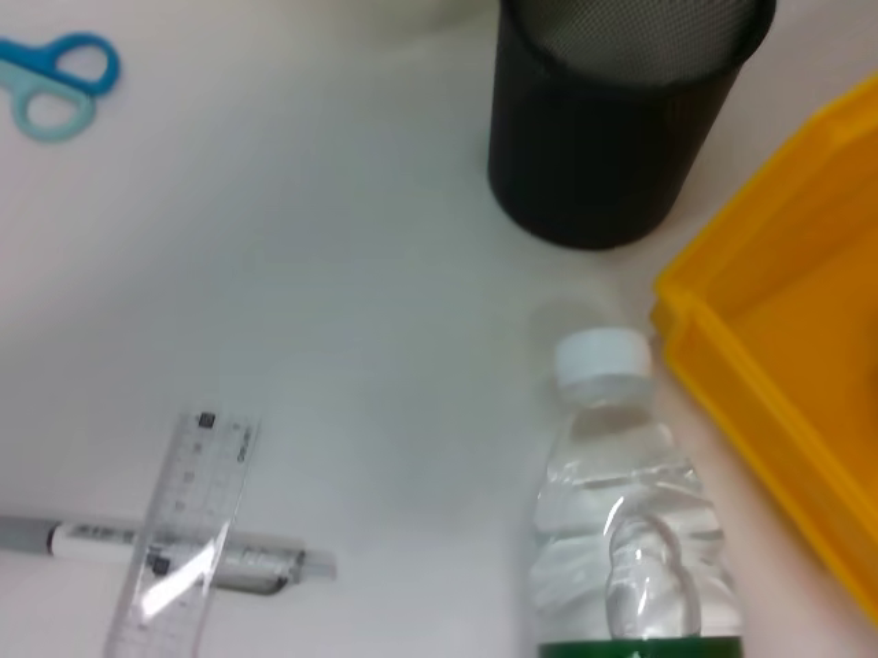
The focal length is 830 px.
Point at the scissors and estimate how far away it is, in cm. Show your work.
Position in the image: (32, 74)
Opposite edges: (11, 92), (114, 82)
Apparent size = sqrt((114 - 11)**2 + (92 - 82)**2) = 103 px
Real size ~ 4.4 cm
Depth = focal length * real size / apparent size = 830 * 4.4 / 103 = 35.5 cm
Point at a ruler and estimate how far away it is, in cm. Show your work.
Position in the image: (196, 496)
Opposite edges: (143, 528), (221, 550)
Apparent size = sqrt((221 - 143)**2 + (550 - 528)**2) = 81 px
Real size ~ 2.8 cm
Depth = focal length * real size / apparent size = 830 * 2.8 / 81 = 28.7 cm
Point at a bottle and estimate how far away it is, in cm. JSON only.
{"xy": [629, 572], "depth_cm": 24.7}
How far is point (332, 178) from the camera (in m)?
0.342
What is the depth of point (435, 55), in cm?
36.6
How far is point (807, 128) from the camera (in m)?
0.218
